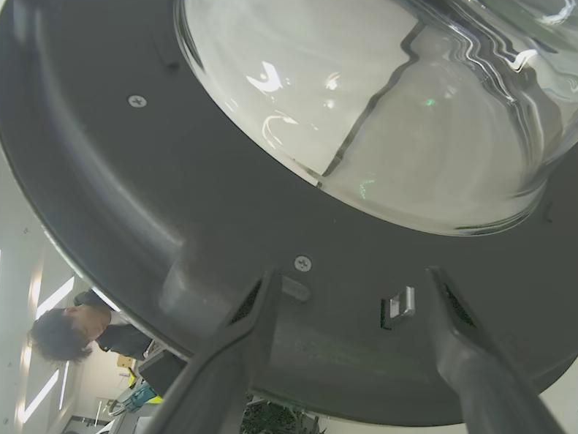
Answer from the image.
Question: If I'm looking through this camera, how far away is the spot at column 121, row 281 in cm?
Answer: 12.3 centimeters.

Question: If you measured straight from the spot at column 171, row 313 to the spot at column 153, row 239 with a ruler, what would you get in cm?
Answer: 2.6 centimeters.

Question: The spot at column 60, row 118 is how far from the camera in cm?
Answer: 14.4 centimeters.

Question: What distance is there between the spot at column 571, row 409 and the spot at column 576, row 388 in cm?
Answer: 2.9 centimeters.

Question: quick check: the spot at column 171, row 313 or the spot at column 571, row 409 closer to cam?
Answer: The spot at column 171, row 313.

